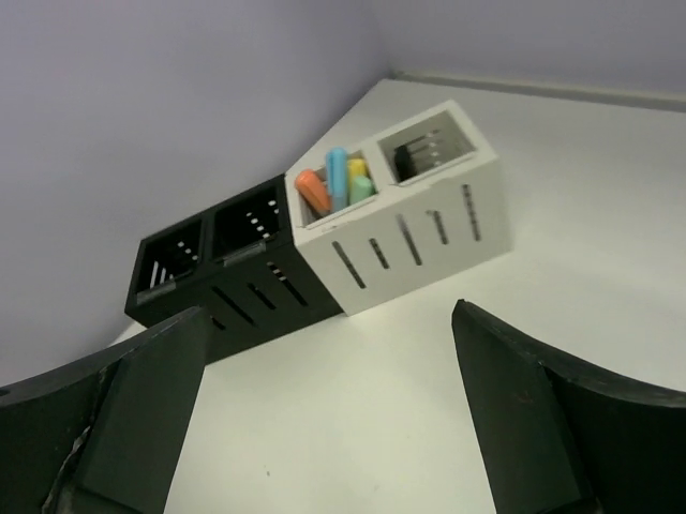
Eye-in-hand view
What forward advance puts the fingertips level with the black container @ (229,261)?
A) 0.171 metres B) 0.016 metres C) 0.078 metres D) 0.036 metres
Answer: A)
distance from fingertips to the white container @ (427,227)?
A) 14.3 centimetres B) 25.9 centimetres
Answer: B)
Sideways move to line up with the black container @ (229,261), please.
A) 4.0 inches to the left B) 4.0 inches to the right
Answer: A)
